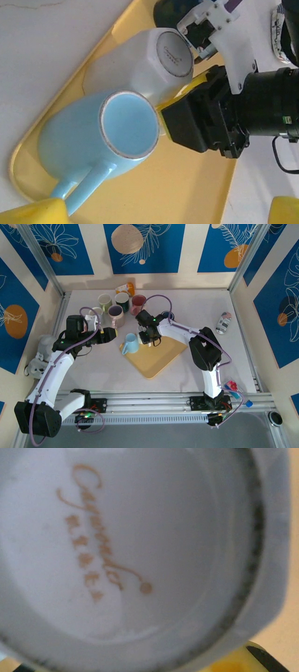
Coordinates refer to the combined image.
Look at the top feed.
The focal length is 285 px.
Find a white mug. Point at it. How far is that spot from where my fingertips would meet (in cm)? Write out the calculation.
Where the fingertips would meet: at (168, 211), depth ≈ 9.4 cm
White mug: at (145, 66), depth ≈ 25.5 cm
Ahead = object depth − fingertip depth = 25.5 − 9.4 = 16.1 cm
Right of the fingertips ≈ -1.8 cm
Down from the fingertips ≈ -7.0 cm
Straight-line distance = √(ahead² + right² + down²) = √(16.1² + (-1.8)² + (-7.0)²) = 17.6 cm
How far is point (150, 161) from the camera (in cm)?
35.4
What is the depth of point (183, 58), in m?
0.276
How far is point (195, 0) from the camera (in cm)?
37.0
